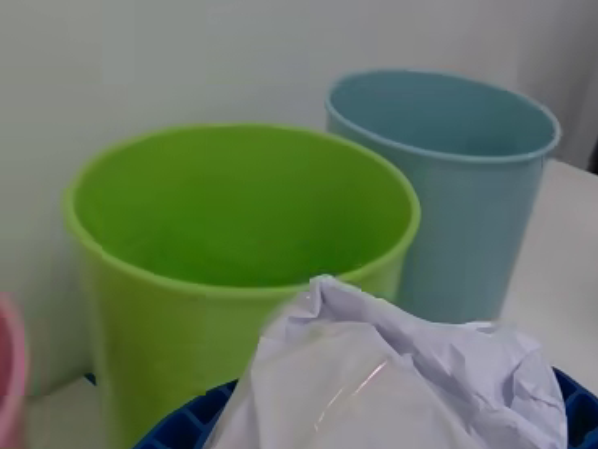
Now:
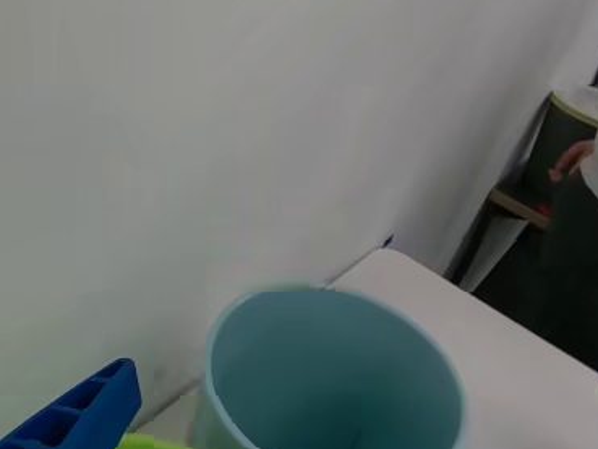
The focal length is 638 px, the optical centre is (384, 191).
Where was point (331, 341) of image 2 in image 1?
[438, 127]
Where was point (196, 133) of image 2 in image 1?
out of view
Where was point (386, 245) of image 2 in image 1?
hidden
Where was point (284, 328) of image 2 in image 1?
[395, 114]
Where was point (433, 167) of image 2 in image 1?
[535, 63]
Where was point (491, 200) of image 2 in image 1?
out of view
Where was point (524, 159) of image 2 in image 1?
out of view
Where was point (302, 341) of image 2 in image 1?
[412, 129]
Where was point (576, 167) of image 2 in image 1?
out of view
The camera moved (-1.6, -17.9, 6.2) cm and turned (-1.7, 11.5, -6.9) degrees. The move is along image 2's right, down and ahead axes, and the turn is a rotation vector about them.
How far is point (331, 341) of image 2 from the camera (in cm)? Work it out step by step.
Match in image 1: (438, 127)
Lens distortion: small
With the camera's turn undone = (438, 127) rotated by (1.7, -11.5, 6.9) degrees = (318, 107)
Parallax in y = 107 − 341 = -234 px
Pixels from centre = 107 − 191 = -84 px
Depth = (focal length × move down − pixels from centre × move ahead) ÷ parallax = (638 × (-17.9) − (-84) × 6.2) ÷ (-234) = (-11420.2 − (-520.8)) ÷ (-234) = -10899.4 ÷ (-234) = 46.6 cm
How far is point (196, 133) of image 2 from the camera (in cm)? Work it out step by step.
Match in image 1: out of view, so can't triangulate
Depth ≈ 43.2 cm
